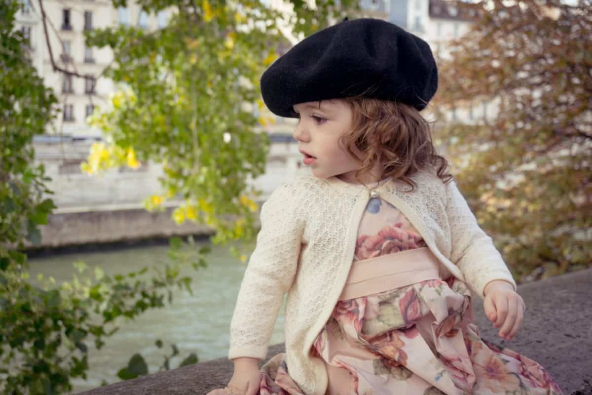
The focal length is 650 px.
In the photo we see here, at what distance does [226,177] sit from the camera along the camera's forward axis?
4422 mm

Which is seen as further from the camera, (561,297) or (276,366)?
(561,297)

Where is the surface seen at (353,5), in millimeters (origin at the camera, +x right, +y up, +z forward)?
(353, 1167, 3980)

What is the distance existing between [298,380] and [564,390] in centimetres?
72

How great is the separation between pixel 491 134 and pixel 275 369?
3987mm

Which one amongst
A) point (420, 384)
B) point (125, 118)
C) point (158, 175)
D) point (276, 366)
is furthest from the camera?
point (158, 175)

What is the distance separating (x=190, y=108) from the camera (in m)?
4.40

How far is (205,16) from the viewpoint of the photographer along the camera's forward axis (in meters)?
4.07

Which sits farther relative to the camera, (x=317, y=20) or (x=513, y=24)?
(x=513, y=24)

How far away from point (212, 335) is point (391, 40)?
682cm

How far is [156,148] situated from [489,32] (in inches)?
105

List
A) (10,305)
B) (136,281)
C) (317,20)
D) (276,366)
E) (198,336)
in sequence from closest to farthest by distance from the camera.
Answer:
(276,366), (10,305), (136,281), (317,20), (198,336)

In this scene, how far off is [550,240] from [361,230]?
12.3 ft

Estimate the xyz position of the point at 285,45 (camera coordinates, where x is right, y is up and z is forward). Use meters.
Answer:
(-0.08, 1.11, 4.77)

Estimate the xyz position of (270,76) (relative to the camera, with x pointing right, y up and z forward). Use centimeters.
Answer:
(-6, 26, 143)

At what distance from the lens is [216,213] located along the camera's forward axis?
4.50 metres

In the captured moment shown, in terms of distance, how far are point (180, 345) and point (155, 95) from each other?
3.93 m

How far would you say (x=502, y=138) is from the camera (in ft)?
16.4

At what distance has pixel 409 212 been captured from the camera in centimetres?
142

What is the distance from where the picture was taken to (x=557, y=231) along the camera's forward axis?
16.2ft

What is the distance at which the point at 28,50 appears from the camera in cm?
304

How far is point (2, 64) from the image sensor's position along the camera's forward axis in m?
2.70
